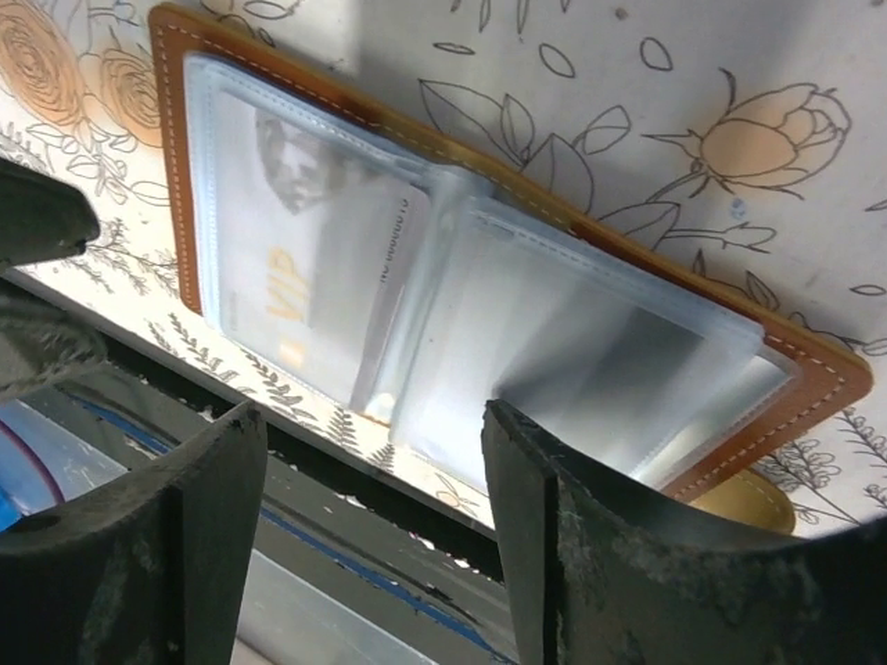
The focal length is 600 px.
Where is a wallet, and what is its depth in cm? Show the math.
Pixel: (390, 263)
Edges: (165, 150), (746, 465)
Size in the image = √((746 - 165)² + (465 - 150)²) = 661 px
Actual size ≈ 15.9 cm
Distance = focal length × actual size / size in the image = 600 × 15.9 / 661 = 14.4 cm
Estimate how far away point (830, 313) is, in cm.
10.4
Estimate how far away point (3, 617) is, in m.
0.05
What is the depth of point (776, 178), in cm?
9.5
